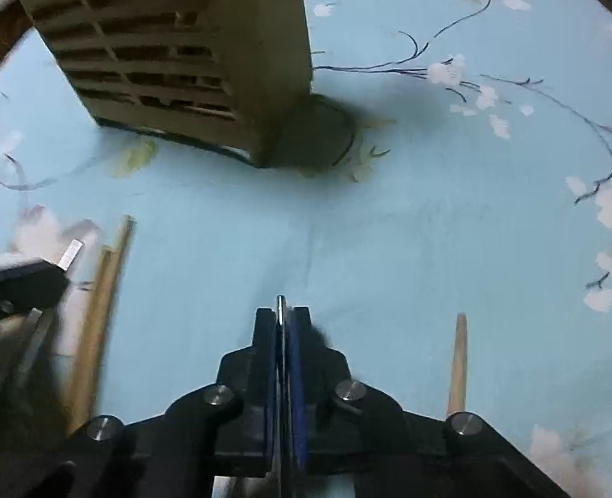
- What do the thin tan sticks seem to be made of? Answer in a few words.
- Wood or bamboo
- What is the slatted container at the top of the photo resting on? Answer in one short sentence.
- The slatted container is on a light blue surface with a flower pattern.
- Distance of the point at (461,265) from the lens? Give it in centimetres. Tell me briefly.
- It's roughly 13.5 cm from the lens.
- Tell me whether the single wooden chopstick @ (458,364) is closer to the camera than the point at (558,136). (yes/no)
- Yes
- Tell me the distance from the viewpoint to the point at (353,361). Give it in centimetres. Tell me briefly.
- Its depth is about 12.4 cm.
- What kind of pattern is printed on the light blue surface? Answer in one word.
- Floral
